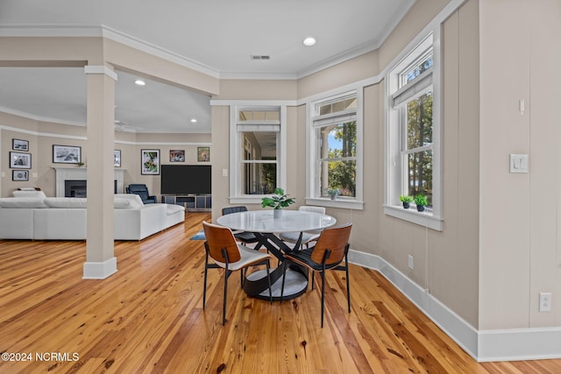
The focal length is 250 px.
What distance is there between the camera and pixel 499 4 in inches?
61.8

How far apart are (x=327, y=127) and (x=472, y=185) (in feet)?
7.74

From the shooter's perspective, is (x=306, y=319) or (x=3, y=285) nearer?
(x=306, y=319)

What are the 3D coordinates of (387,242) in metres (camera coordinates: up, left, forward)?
(-0.63, -1.21, 2.86)

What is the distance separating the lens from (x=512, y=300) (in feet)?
5.20

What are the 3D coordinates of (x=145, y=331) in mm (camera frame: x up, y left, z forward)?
(-1066, 998, 1847)

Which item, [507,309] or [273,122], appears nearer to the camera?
[507,309]

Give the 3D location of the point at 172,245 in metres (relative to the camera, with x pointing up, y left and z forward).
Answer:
(-1.00, 1.85, 4.27)

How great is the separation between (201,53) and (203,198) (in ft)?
19.1

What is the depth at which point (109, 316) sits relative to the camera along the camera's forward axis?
2.05 meters

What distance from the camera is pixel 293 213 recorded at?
291 centimetres

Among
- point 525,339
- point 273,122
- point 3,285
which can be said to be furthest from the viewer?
point 273,122

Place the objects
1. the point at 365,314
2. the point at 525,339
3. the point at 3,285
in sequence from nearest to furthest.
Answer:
the point at 525,339 < the point at 365,314 < the point at 3,285

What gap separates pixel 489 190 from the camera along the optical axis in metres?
1.57

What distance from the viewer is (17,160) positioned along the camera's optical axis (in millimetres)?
6355

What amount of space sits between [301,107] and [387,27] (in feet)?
4.95

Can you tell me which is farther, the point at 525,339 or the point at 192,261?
the point at 192,261

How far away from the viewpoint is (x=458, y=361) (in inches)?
60.7

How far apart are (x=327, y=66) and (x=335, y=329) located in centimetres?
327

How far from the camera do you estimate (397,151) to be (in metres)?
2.80

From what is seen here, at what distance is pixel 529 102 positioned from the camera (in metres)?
1.57

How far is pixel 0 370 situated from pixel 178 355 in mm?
1000

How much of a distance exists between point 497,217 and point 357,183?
1785mm
